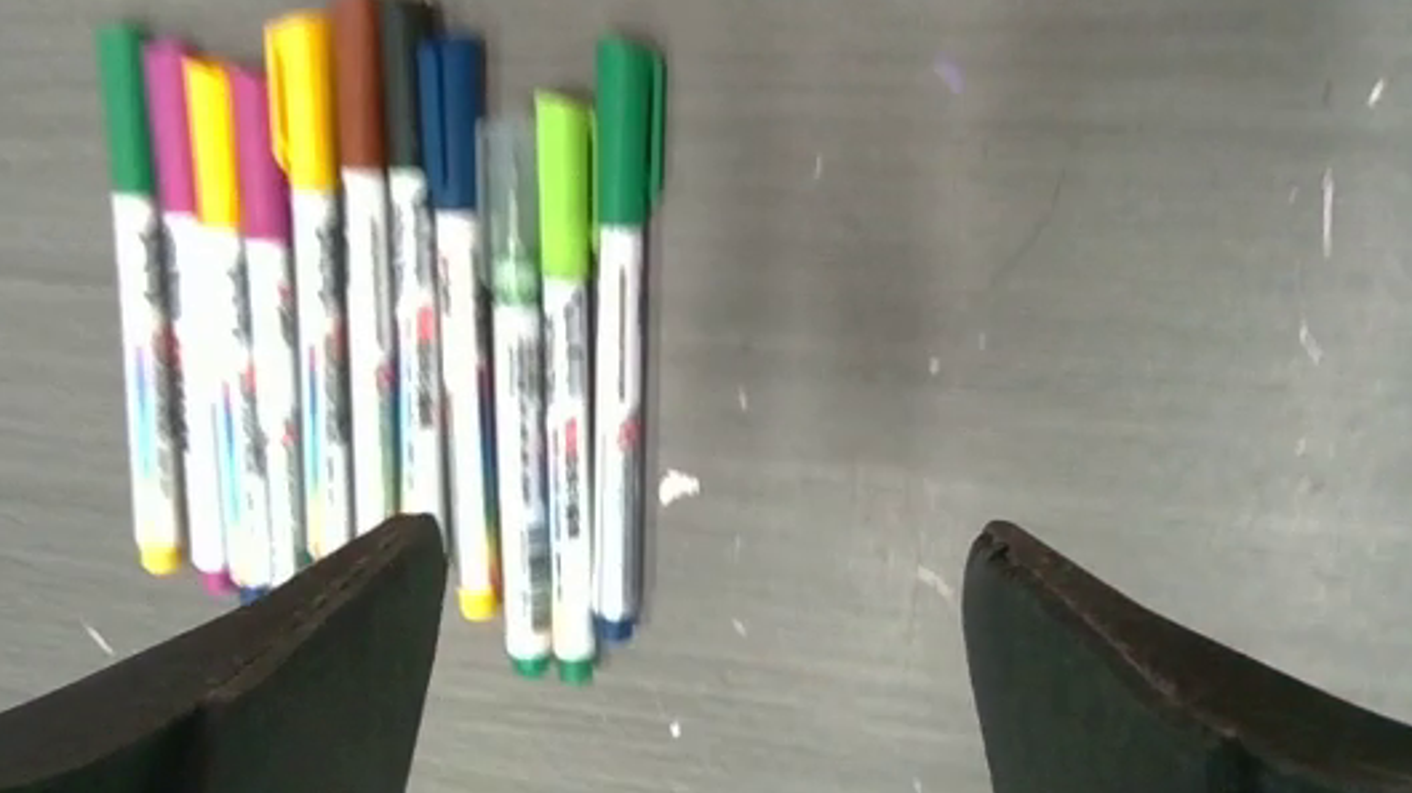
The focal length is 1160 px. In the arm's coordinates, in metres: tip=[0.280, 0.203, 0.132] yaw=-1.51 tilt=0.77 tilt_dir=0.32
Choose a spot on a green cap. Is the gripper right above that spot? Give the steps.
Green cap: pixel (633, 73)
Spot straight below the gripper: (831, 413)
Error right in the image ≈ -0.042 m
Error up in the image ≈ 0.077 m
Image right, in the arm's axes = (cos(yaw), sin(yaw)) = (cos(-1.51), sin(-1.51)) = (0.061, -0.998)
Image up, in the arm's axes = (-sin(yaw), cos(yaw)) = (0.998, 0.061)
Move = error right × image right + error up × image up = -0.042 × (0.061, -0.998) + 0.077 × (0.998, 0.061) = (0.074, 0.047) m
Target = tip + move = (0.280, 0.203) + (0.074, 0.047) = (0.354, 0.250) m
Length of the move = √(0.074² + 0.047²) = 0.088 m
Lined up (within 0.02 m)? 0.088 ≥ 0.02, so no
